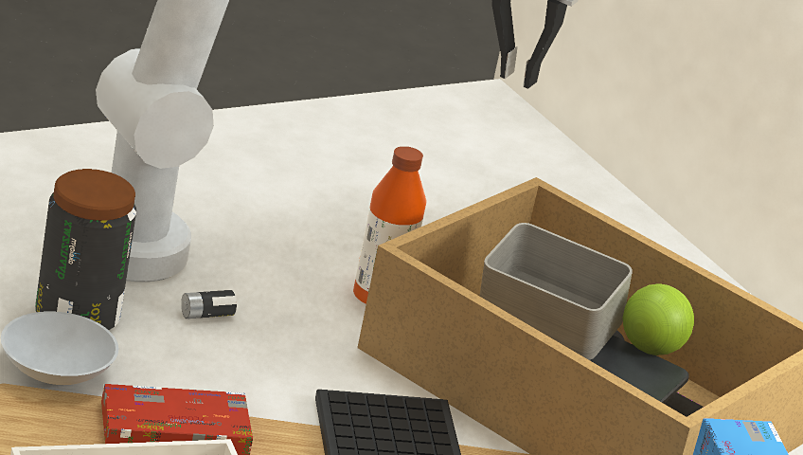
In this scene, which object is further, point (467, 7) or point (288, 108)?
point (467, 7)

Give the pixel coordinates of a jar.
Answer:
[87, 245]

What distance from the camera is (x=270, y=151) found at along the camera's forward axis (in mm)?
2955

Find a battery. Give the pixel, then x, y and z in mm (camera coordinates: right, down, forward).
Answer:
[208,304], at (-192, 77, 2605)

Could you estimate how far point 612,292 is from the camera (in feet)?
8.577

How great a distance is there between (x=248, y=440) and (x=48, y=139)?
61.1cm

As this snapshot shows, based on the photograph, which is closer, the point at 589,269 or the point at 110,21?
the point at 589,269

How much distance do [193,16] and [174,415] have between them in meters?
0.401

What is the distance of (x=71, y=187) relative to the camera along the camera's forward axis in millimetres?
2502

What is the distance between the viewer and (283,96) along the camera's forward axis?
4463 millimetres

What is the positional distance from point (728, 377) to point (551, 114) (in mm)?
596

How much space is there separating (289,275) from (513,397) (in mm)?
333

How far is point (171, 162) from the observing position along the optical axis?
8.544ft

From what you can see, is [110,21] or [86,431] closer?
[86,431]

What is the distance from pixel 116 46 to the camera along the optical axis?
4.513 meters

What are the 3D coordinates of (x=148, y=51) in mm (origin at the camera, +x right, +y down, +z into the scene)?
(-249, -173, 2573)

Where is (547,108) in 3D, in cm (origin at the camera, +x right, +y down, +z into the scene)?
(17.6, -14.3, 315.1)

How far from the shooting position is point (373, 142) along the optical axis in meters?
3.019

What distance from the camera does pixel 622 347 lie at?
8.501 feet
